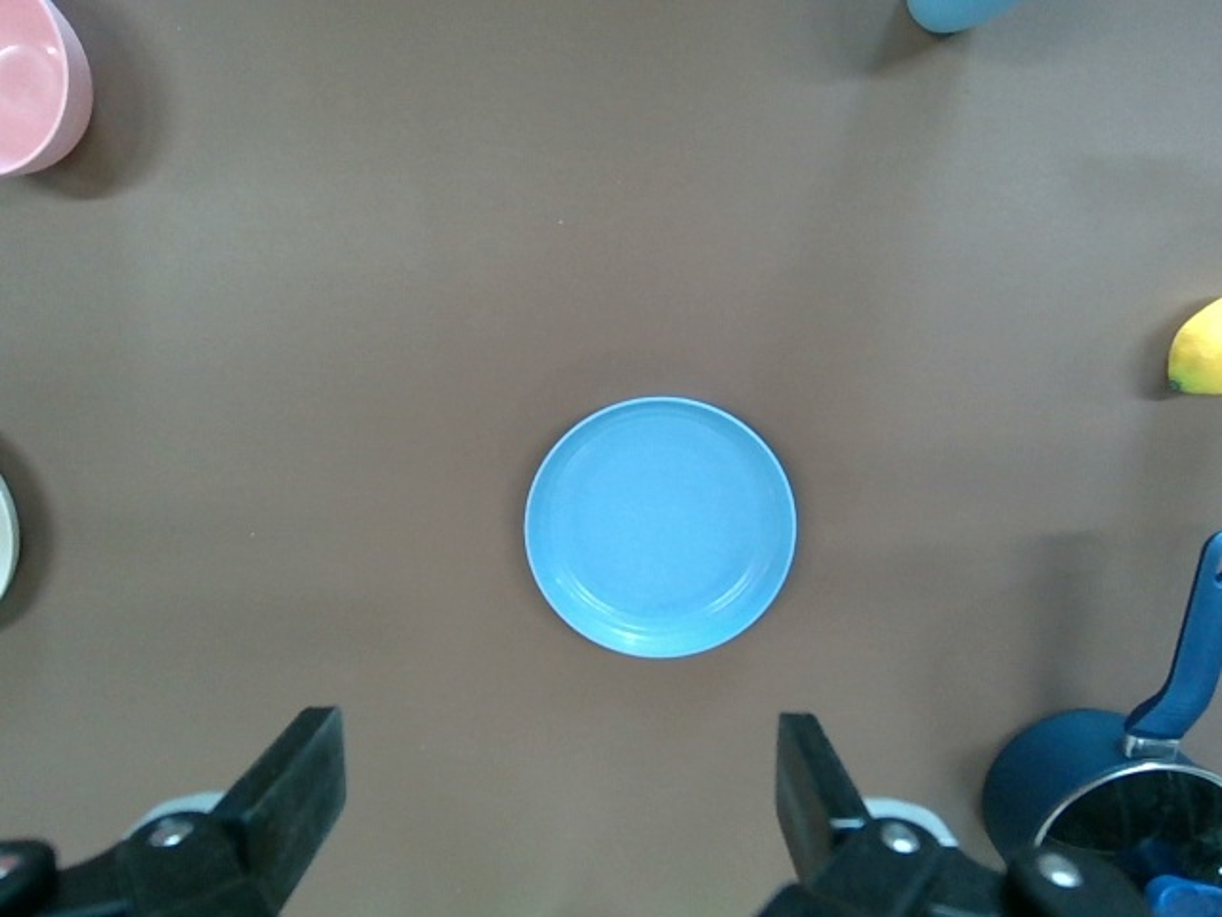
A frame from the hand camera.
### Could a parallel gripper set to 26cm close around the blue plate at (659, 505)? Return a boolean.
True

